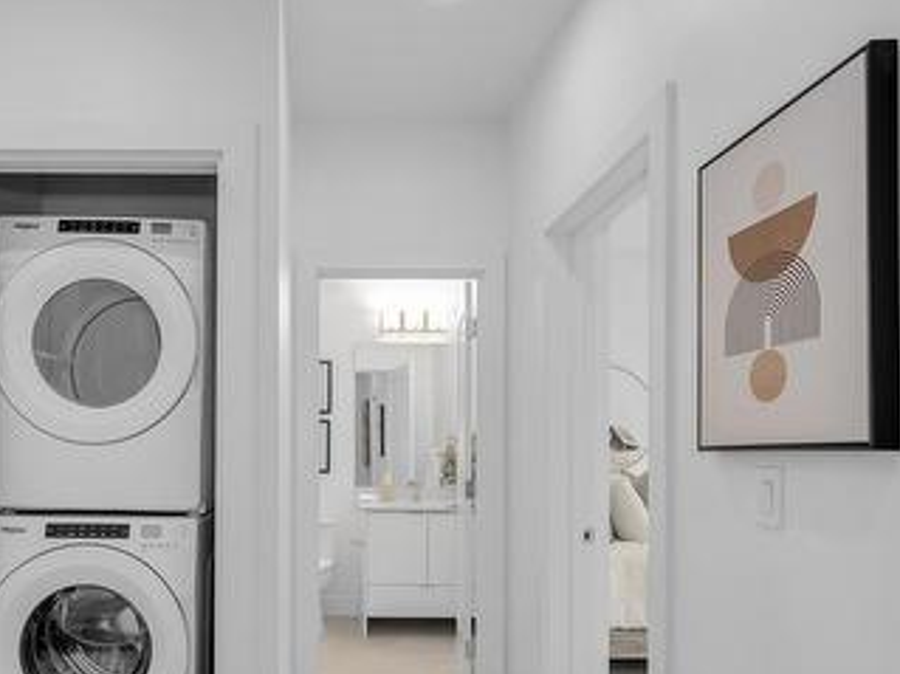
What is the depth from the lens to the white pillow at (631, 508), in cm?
482.8
